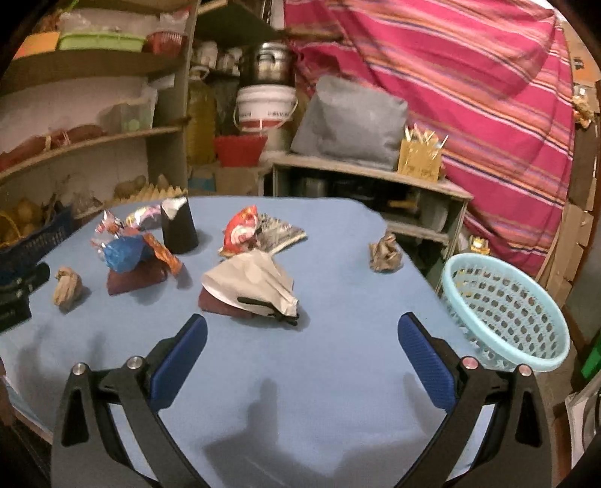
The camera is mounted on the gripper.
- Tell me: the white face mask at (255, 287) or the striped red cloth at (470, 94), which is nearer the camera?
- the white face mask
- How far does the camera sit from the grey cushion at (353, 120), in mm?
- roughly 761 mm
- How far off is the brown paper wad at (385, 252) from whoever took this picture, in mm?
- roughly 282 mm
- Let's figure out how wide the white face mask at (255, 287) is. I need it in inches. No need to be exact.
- roughly 3 in
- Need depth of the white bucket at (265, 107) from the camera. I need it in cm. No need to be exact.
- roughly 90 cm
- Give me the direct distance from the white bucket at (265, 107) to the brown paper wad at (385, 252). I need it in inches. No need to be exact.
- roughly 36 in
